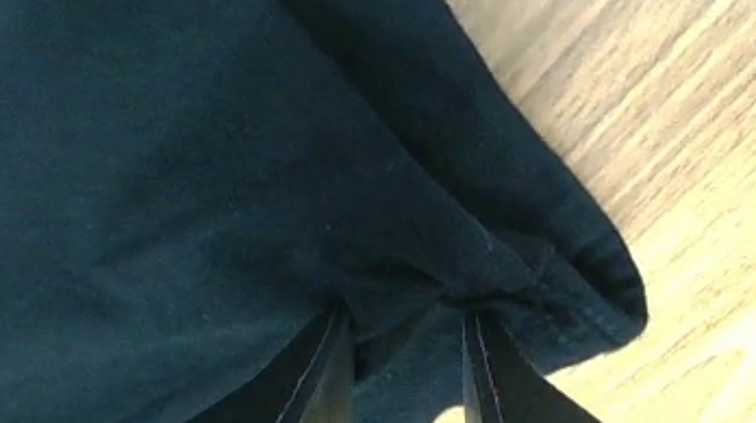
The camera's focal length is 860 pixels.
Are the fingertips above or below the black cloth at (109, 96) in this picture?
In the picture, the fingertips are below the black cloth at (109, 96).
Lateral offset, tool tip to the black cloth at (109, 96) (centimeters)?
It's 4.4 centimeters to the left.
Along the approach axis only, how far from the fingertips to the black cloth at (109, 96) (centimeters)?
Roughly 1.6 centimeters.
